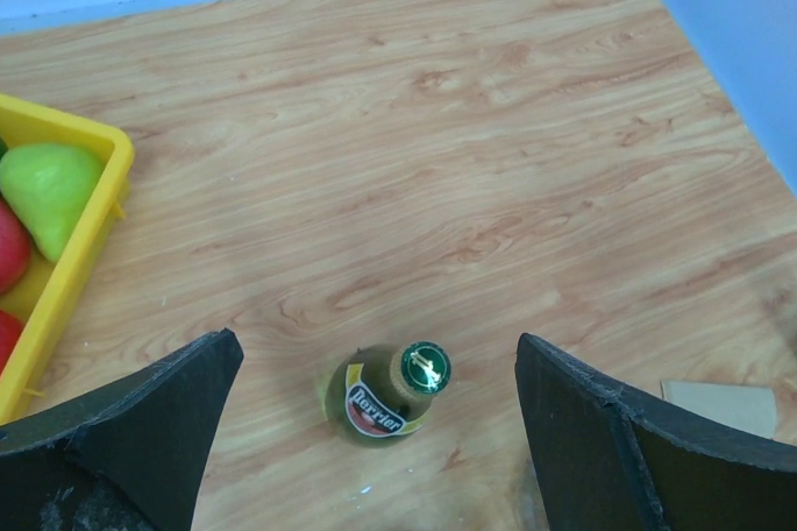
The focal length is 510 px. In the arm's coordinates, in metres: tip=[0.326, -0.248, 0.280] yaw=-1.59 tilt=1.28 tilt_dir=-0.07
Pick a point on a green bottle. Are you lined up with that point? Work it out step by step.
Green bottle: at (375, 413)
Where the gripper would land if lowered vertically: (316, 432)
Offset right in the image: about 0.026 m
Offset up in the image: about -0.002 m
Image right, in the arm's axes = (cos(yaw), sin(yaw)) = (cos(-1.59), sin(-1.59)) = (-0.019, -1.000)
Image up, in the arm's axes = (-sin(yaw), cos(yaw)) = (1.000, -0.019)
Move = offset right * image right + offset up * image up = 0.026 * (-0.019, -1.000) + (-0.002) * (1.000, -0.019) = (-0.002, -0.026) m
Goal = tip + move = (0.326, -0.248) + (-0.002, -0.026) = (0.324, -0.274) m
Length of the move = sqrt((-0.002)^2 + (-0.026)^2) = 0.026 m
Lined up (within 0.02 m)? 0.026 >= 0.02, so no
